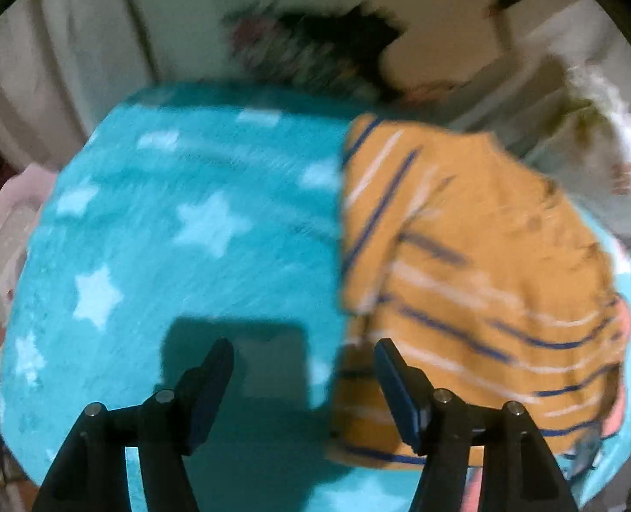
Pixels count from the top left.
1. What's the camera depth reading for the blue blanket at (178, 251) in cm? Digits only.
17.2
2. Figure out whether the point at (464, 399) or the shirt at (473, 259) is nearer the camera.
point at (464, 399)
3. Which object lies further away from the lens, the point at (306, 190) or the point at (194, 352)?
point at (306, 190)
